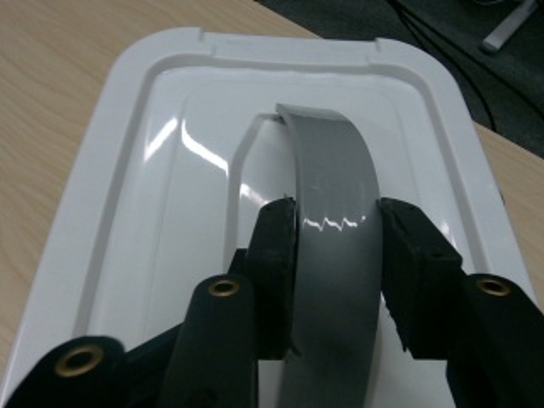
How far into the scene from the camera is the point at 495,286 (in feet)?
0.221

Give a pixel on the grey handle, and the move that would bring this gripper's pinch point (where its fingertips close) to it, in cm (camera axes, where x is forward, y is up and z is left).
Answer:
[332,194], offset (-1.5, 0.9, 0.3)

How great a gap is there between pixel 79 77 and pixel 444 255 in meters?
0.382

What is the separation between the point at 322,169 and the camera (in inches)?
4.13

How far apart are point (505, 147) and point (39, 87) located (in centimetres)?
43.6

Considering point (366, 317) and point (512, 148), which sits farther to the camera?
point (512, 148)

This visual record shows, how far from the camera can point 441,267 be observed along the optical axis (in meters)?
0.070

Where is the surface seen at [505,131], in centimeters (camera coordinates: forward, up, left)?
(117.1, 24.3, -78.6)

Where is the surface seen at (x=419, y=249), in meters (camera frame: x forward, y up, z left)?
(0.074, -0.009, -0.030)

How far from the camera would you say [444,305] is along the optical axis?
0.073 meters

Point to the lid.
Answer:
(157,170)

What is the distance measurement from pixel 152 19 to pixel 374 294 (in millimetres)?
417

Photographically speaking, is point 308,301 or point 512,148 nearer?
point 308,301

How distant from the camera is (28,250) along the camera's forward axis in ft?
0.900

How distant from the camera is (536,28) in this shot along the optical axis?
1.470m

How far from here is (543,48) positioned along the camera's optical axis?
140.3cm

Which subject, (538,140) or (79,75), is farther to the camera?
(538,140)

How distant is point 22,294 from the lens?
0.849ft
